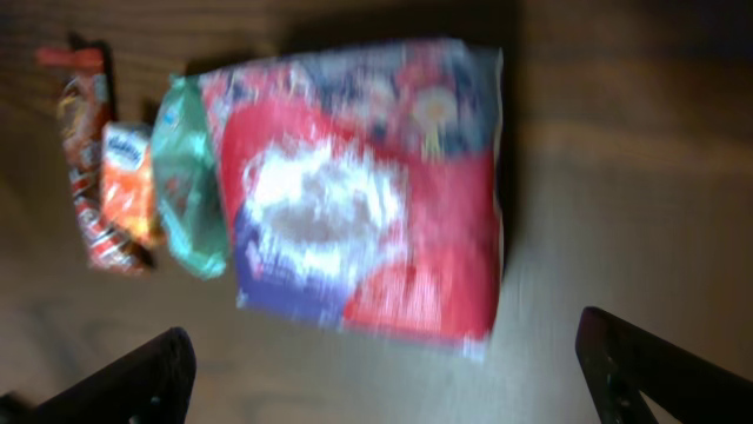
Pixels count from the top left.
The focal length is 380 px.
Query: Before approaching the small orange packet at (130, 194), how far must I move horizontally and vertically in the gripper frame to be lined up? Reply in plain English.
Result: To line the gripper up with the small orange packet at (130, 194) in its own frame, it should move 6.3 inches left and 0.9 inches down.
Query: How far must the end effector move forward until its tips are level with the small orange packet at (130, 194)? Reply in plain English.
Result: Ignoring sideways offset, the small orange packet at (130, 194) is ahead of the fingertips along the tool axis by 6.2 inches.
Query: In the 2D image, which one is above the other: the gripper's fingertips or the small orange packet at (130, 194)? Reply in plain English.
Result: In the 2D image, the small orange packet at (130, 194) is above the gripper's fingertips.
